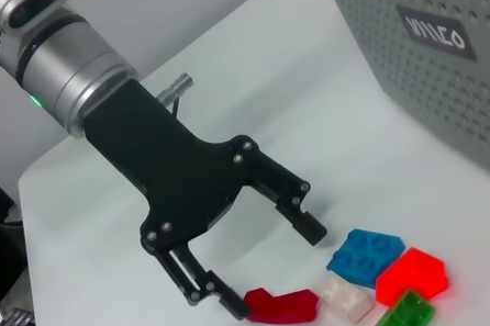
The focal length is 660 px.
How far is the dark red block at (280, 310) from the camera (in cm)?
38.7
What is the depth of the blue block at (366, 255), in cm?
38.2
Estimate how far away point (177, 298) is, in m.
0.457
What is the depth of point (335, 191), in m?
0.443
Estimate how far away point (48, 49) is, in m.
0.390
